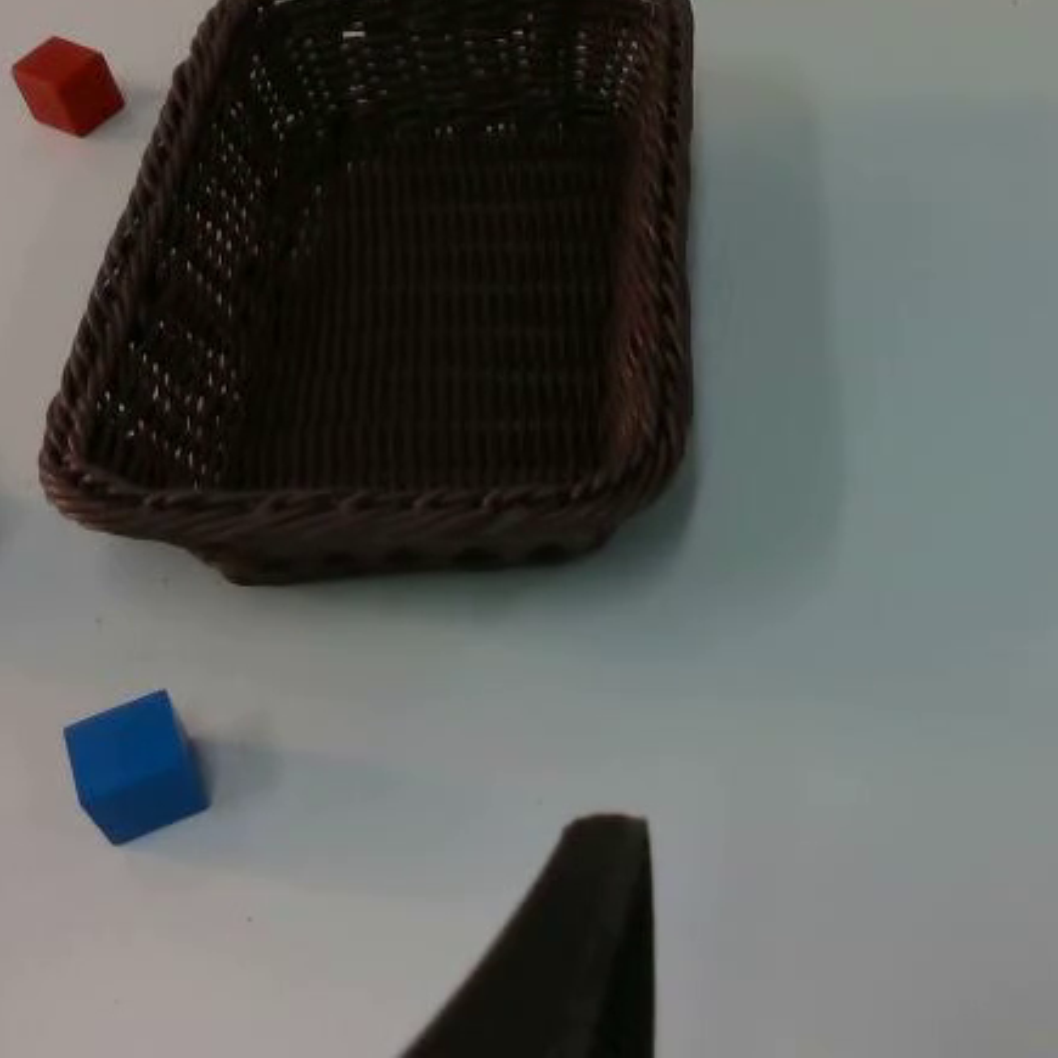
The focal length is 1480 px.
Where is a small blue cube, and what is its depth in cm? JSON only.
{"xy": [137, 769], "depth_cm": 41.7}
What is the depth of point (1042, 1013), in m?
0.388
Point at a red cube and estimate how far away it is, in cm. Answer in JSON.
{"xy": [69, 83], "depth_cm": 63.8}
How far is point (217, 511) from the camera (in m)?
0.428
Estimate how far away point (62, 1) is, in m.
0.727
